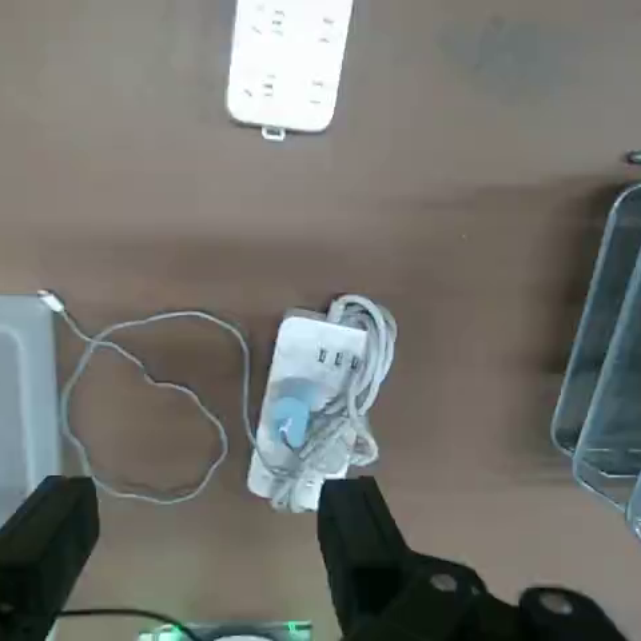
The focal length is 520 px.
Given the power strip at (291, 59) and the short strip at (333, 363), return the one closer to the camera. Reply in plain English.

That's the power strip.

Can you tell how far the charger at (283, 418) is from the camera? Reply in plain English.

The charger at (283, 418) sits about 41.9 cm away.

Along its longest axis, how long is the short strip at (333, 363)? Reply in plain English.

About 20.6 cm, I think.

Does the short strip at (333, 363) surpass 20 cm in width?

nope

